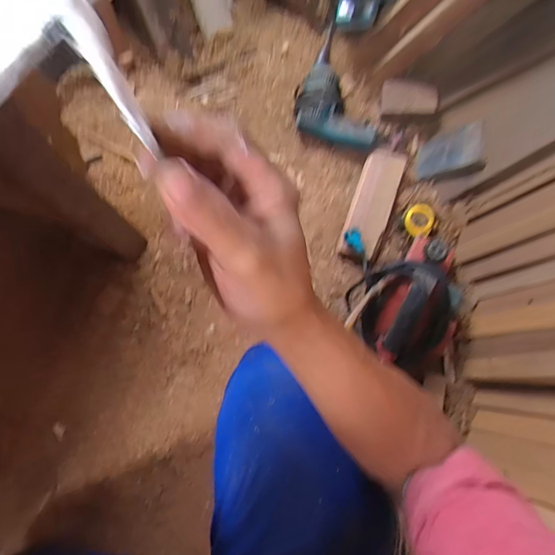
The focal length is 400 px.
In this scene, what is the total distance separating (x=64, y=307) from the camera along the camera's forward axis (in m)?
0.768

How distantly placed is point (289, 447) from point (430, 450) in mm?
133

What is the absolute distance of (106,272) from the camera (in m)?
0.790

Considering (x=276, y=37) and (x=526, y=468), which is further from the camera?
(x=276, y=37)

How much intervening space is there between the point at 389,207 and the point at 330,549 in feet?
1.917

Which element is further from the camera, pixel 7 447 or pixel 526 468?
pixel 7 447

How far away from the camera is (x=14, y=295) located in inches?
28.68

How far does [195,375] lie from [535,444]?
22.05 inches

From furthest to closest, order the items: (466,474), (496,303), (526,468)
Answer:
1. (496,303)
2. (526,468)
3. (466,474)

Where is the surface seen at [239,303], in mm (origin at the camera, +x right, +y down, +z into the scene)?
(-22, 15, 234)

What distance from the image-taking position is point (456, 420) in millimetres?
688

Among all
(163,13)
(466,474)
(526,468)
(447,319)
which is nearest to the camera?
(466,474)

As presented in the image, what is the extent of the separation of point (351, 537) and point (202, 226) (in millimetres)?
342

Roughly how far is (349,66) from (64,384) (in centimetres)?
87.7

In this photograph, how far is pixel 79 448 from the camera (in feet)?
2.395

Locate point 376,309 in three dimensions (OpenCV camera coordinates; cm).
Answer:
(17.4, 5.6, 70.8)

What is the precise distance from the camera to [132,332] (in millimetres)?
784

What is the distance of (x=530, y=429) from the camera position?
601 mm

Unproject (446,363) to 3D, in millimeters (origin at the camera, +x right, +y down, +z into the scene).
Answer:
(308, 157, 735)

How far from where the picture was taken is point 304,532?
0.386 m

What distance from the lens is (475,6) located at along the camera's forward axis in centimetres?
67.7

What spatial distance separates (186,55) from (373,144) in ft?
1.478

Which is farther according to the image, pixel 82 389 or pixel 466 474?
pixel 82 389
